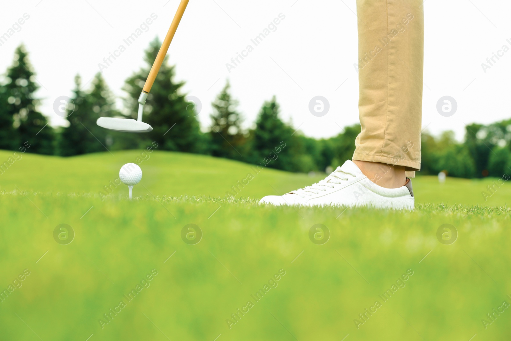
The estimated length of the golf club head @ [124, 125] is 11.4 centimeters.
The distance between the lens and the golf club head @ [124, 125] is 93.3 centimeters.
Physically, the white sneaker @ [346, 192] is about 25.8 centimeters in length.
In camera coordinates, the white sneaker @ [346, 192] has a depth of 78.6 centimeters.
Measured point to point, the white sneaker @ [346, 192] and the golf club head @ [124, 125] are 46.2 centimeters apart.
